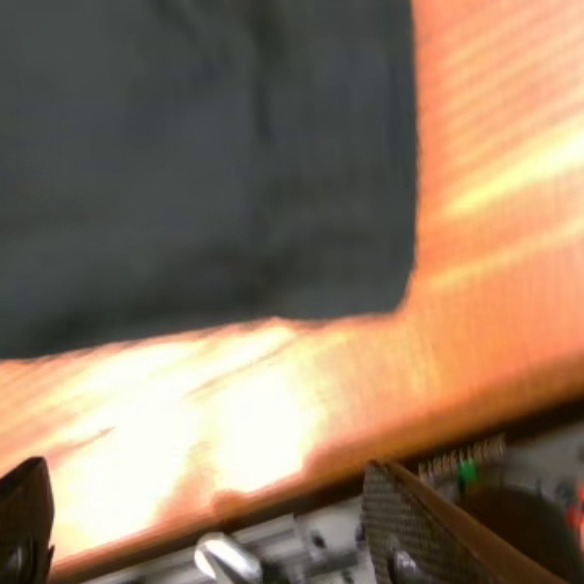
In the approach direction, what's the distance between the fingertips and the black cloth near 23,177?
Roughly 19.7 centimeters ahead of the tips.
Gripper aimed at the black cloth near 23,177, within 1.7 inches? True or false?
false
